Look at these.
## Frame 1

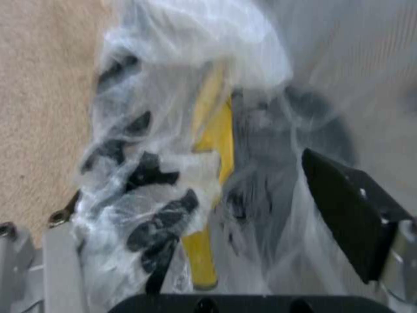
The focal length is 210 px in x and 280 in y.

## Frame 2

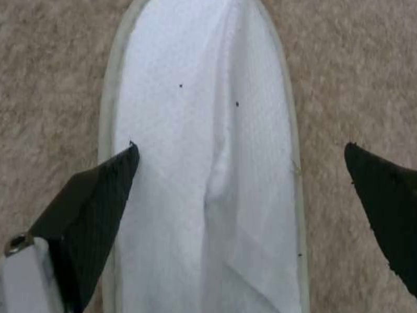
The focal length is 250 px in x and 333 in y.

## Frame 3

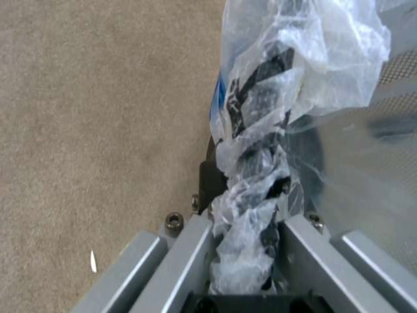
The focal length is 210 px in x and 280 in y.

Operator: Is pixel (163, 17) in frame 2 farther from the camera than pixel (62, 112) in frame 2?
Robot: Yes
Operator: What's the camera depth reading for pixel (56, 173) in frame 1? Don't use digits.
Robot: Three hundred sixteen millimetres
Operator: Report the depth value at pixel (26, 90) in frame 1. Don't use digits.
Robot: Three hundred twenty-seven millimetres
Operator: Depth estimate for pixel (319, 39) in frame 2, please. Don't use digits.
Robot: One hundred sixty-nine millimetres
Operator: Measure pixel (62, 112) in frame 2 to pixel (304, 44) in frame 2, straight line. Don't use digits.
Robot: One hundred forty-six millimetres
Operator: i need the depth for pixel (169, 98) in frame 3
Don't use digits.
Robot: Four hundred twenty-three millimetres
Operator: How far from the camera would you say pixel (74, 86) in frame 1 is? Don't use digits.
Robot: Three hundred twenty-nine millimetres
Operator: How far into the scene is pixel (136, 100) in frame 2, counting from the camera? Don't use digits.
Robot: One hundred thirty-one millimetres
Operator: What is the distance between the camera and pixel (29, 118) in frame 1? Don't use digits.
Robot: Three hundred twenty-three millimetres
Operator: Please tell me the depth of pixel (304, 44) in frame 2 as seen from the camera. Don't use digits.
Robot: One hundred sixty-four millimetres
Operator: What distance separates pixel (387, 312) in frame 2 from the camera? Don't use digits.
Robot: One hundred twenty-four millimetres
